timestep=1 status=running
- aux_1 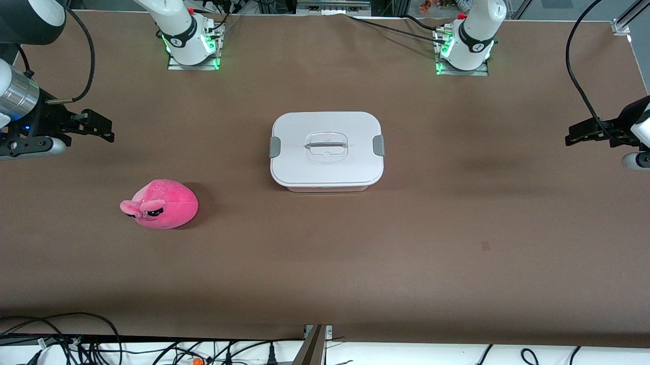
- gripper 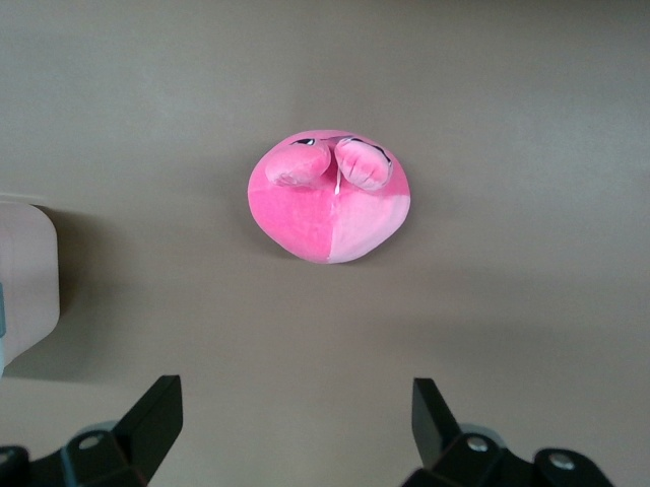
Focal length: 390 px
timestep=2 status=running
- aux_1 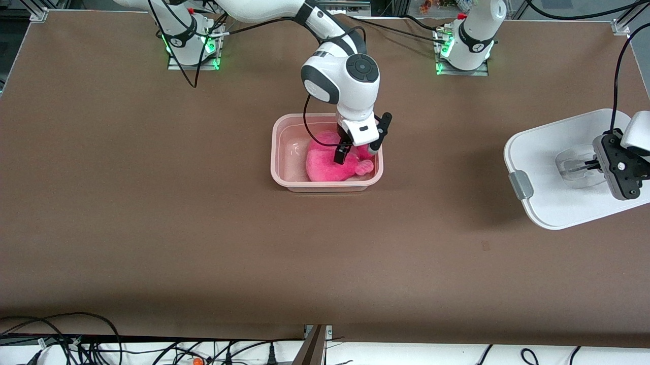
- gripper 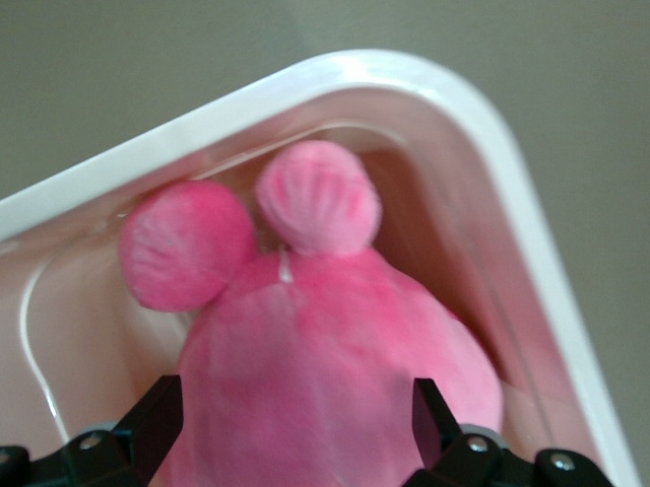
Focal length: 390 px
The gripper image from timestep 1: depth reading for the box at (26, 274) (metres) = 0.471
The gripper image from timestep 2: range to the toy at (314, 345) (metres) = 0.165
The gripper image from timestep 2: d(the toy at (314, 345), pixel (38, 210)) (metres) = 0.117
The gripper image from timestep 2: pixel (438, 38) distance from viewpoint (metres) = 0.271
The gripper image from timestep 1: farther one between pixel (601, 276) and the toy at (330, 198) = pixel (601, 276)
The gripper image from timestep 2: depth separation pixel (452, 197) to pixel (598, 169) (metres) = 0.096
